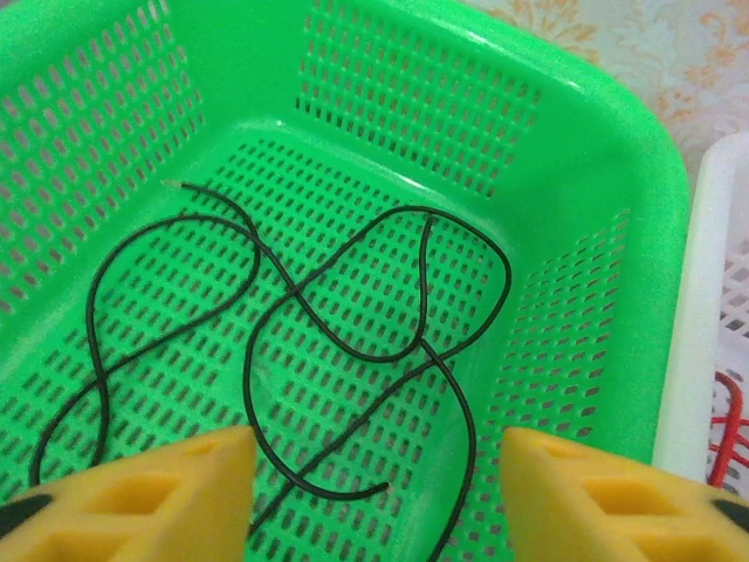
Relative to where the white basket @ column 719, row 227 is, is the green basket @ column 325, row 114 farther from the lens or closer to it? farther
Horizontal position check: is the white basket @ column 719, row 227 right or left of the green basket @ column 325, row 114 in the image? right
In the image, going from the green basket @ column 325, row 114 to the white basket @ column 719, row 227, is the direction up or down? down
